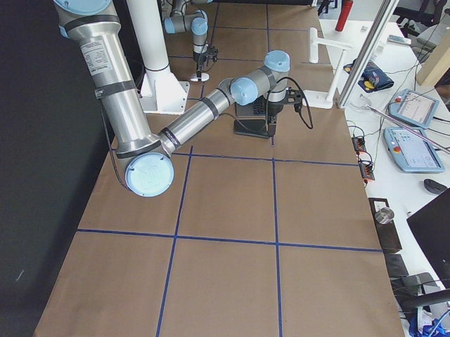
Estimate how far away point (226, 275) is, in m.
0.939
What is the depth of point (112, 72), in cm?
57.9
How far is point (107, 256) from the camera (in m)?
0.979
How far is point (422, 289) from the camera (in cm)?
98.2
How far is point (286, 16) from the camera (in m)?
2.056
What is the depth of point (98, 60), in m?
0.566
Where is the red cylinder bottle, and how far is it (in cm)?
(345, 11), 200.9 cm
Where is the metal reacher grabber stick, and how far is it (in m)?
(363, 102), 1.618 m
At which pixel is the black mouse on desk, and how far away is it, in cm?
(434, 187), 124.9 cm
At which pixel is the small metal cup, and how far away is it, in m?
(384, 215), 1.082 m
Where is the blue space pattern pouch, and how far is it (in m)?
(373, 78), 1.715 m
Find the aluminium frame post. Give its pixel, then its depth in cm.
(384, 11), 102.1 cm
